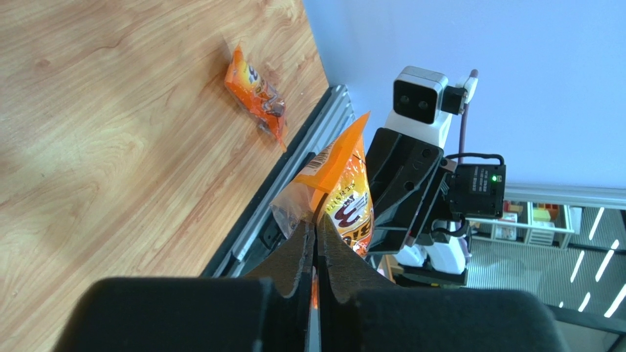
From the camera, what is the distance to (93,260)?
0.920ft

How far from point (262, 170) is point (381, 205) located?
270 millimetres

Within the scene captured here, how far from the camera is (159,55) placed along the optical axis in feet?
1.061

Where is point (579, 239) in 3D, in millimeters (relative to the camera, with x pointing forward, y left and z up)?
(3889, -3248, -752)

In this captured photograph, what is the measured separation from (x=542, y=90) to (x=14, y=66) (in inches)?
27.53

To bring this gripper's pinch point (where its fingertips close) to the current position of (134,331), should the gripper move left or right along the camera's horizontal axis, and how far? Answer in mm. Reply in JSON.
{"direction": "left", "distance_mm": 17}

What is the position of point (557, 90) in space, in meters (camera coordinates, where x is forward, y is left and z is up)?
(0.543, -0.414, 0.154)

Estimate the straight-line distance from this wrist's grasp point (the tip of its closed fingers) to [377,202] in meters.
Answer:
0.114

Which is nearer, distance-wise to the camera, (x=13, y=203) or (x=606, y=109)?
(x=13, y=203)

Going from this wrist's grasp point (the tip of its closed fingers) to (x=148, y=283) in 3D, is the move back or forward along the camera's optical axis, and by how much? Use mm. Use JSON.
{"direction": "back", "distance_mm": 115}

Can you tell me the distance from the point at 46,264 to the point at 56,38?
0.587 feet

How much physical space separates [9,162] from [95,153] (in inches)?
2.25

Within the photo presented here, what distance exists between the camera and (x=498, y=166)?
32.1cm

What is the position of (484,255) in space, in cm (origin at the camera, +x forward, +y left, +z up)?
(414.1, -219.0, -100.9)

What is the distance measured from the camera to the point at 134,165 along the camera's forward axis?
12.16 inches

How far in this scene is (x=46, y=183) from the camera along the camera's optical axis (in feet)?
0.810

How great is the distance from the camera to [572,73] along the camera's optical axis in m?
0.514

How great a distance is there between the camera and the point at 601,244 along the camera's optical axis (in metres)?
3.804

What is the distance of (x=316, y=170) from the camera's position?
13.6cm

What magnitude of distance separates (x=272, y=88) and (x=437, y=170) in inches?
10.16

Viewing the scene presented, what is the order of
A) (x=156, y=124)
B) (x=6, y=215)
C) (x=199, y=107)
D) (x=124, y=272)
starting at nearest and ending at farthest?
(x=6, y=215), (x=124, y=272), (x=156, y=124), (x=199, y=107)

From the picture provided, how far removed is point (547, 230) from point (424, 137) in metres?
4.450

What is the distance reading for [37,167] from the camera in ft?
0.794

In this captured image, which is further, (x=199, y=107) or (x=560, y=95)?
(x=560, y=95)

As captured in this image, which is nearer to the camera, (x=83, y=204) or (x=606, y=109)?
(x=83, y=204)

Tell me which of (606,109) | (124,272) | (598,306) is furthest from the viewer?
(598,306)

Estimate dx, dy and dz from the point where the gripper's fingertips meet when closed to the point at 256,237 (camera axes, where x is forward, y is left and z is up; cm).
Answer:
(32.7, 9.1, -6.9)
